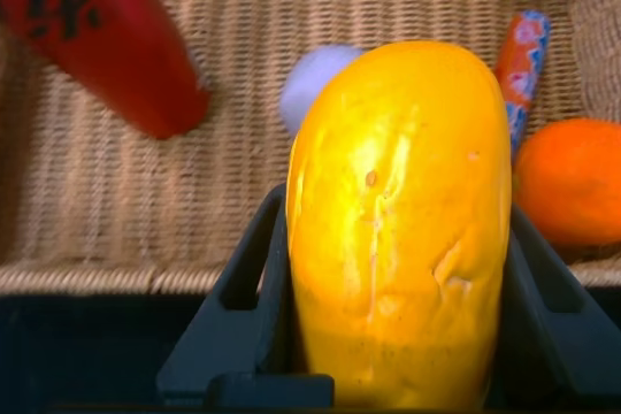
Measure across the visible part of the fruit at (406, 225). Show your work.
Actual span ≈ 5.6 cm
Opposite edges: (286, 225), (508, 225)
Span in pixels = 508 − 286 = 222 px
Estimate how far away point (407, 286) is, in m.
0.082
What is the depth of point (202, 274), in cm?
16.0
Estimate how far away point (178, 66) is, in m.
0.186
